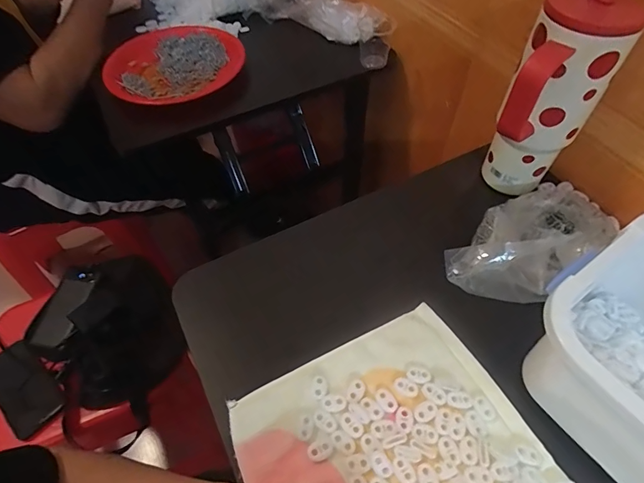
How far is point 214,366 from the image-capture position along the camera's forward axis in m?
0.539

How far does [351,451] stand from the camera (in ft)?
1.110

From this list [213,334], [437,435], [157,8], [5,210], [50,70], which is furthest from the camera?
[157,8]

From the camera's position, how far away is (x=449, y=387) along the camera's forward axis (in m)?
0.368

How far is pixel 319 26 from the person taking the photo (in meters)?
0.785

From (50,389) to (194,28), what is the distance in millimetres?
710

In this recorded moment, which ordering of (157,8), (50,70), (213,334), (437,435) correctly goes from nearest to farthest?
(437,435), (213,334), (50,70), (157,8)

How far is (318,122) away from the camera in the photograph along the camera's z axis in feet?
3.064

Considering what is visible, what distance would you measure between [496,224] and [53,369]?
71.6 centimetres

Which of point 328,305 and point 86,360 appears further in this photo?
point 86,360

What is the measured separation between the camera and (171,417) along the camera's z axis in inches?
30.13

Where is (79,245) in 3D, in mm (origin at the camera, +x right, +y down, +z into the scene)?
(-902, 17, 1468)

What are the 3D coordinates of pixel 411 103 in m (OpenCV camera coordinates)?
(0.172, -0.265, 0.780)

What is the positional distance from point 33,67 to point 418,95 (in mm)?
656

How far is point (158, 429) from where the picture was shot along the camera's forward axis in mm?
760

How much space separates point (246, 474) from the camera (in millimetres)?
332

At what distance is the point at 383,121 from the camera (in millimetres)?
883

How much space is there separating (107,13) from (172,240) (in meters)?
0.562

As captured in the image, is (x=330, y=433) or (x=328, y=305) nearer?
(x=330, y=433)

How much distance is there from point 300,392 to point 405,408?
0.311ft

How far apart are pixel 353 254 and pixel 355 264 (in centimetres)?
1.6

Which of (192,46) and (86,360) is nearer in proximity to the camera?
(86,360)

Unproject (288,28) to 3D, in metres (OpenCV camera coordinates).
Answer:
(-0.066, -0.423, 0.797)
